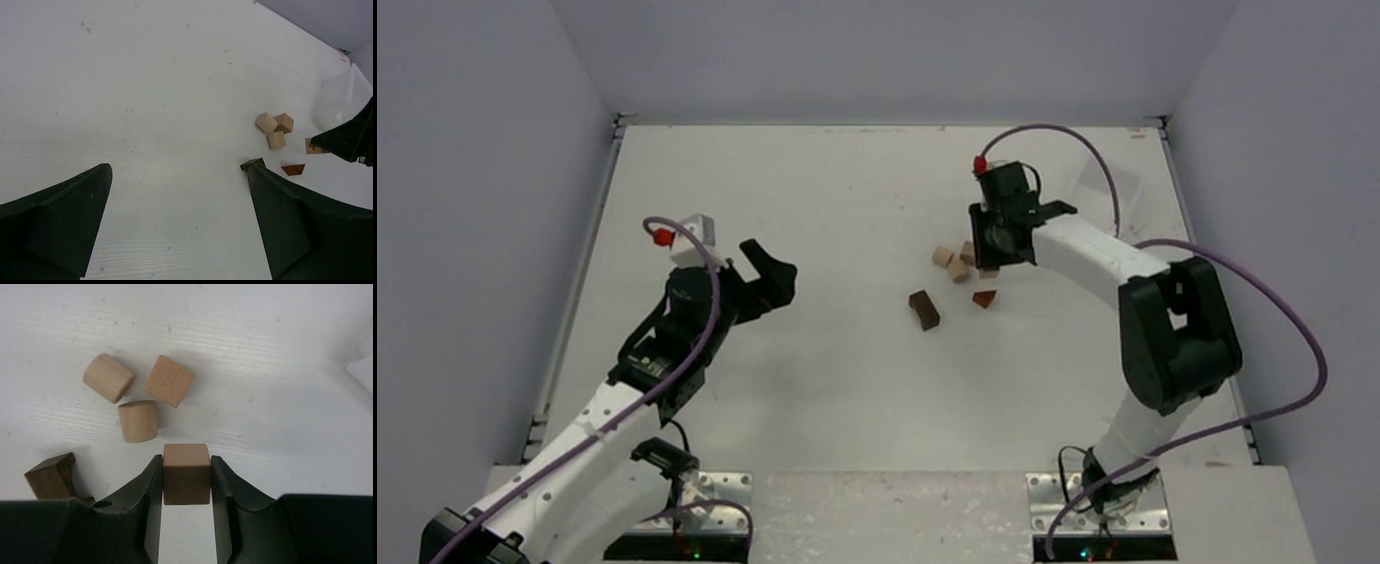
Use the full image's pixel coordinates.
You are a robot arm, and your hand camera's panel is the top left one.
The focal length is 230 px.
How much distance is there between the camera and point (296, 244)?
0.259 feet

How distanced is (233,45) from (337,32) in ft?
1.41

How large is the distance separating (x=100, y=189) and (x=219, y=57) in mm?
373

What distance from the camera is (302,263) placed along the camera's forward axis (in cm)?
7.5

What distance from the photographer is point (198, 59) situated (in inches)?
16.02

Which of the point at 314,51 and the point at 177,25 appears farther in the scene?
the point at 314,51

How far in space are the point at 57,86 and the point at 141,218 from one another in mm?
197

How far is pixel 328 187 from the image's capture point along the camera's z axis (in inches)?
20.83

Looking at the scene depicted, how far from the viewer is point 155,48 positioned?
0.37 m

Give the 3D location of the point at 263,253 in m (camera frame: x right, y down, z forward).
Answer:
(0.125, 0.189, 0.382)

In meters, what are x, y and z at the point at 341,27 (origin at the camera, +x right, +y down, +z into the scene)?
(0.444, -0.334, 0.657)

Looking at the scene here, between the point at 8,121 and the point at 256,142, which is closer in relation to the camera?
the point at 8,121

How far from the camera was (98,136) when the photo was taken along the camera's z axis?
0.29m

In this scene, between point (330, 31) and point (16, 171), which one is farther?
point (330, 31)

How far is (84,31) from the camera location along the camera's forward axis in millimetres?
312

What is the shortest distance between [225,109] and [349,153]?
0.21 m

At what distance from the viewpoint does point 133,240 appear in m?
0.28
